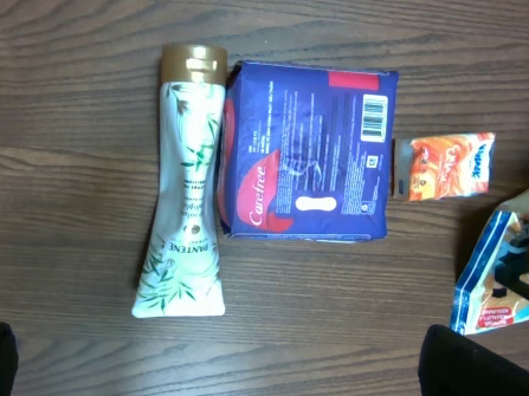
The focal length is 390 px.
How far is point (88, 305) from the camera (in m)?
0.328
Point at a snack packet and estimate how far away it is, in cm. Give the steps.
Location: (442, 166)
Edges: (441, 137), (447, 195)
Size in the image = √((447 - 441)² + (195 - 137)²) = 58 px
Physical size ≈ 4.8 cm
Distance from the camera = focal length × physical size / size in the image = 390 × 4.8 / 58 = 32.3 cm
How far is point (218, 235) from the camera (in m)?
0.329
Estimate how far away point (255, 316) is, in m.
0.343
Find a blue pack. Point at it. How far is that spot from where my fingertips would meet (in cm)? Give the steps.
Where the fingertips would meet: pixel (208, 346), depth ≈ 9.5 cm
Blue pack: pixel (304, 161), depth ≈ 26.8 cm
Forward = object depth - fingertip depth = 26.8 - 9.5 = 17.3 cm
Right of the fingertips ≈ 6.5 cm
Down from the fingertips ≈ -6.8 cm
Total distance = √(forward² + right² + down²) = √(17.3² + 6.5² + (-6.8)²) = 19.7 cm
